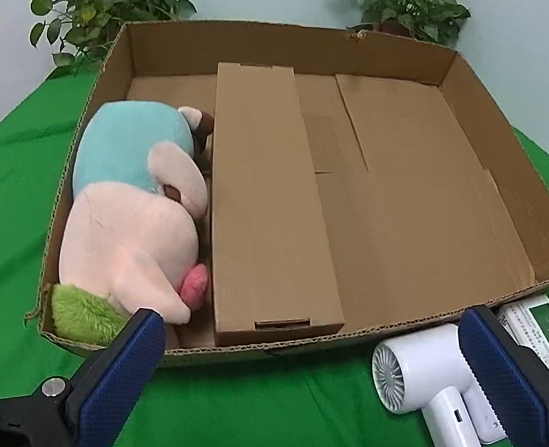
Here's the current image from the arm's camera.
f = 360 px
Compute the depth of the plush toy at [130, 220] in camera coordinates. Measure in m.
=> 0.198 meters
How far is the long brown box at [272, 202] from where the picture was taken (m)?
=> 0.251 meters
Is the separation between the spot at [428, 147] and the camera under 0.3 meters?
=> nope
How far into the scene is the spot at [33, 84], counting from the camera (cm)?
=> 104.5 centimeters
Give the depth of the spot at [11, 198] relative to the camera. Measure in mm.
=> 371 millimeters
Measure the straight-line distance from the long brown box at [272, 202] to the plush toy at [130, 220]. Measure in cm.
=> 10.0 centimeters
